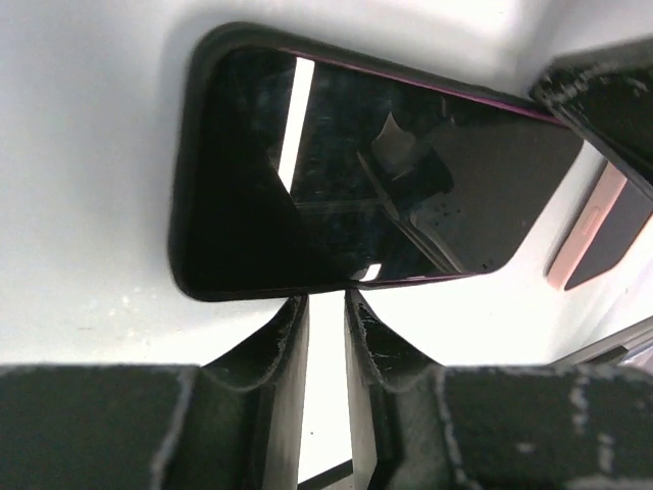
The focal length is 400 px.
**Question:** What's the depth to the spot at <181, 66>?
**Answer:** about 9.1 centimeters

**Question:** Which is closer to where the photo was taken from, the spot at <438, 288> or the spot at <582, 71>?
**Answer:** the spot at <582, 71>

**Question:** Which is the more faraway one, the spot at <225, 228> or the spot at <119, 393>?
**Answer:** the spot at <225, 228>

